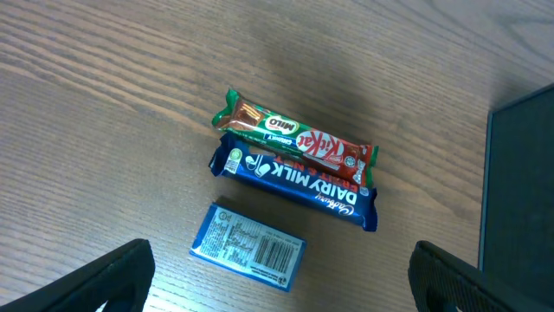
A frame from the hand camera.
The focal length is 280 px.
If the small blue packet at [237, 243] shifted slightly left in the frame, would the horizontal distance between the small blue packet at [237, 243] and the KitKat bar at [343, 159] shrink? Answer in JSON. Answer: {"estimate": "no"}
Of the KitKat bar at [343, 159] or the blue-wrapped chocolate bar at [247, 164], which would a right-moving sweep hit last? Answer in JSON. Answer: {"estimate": "the KitKat bar"}
